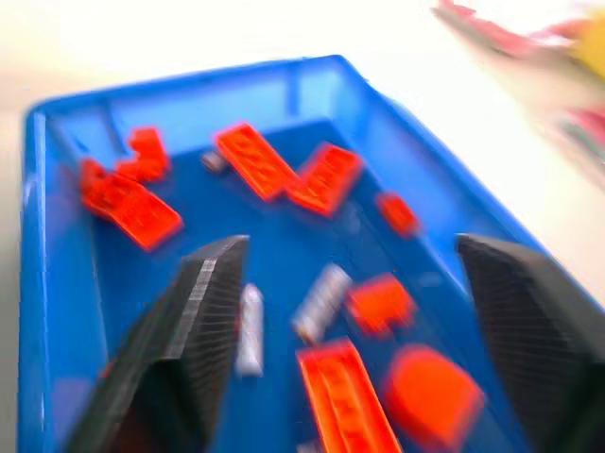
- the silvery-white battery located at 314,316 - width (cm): 1.9
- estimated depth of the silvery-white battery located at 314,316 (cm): 19.3
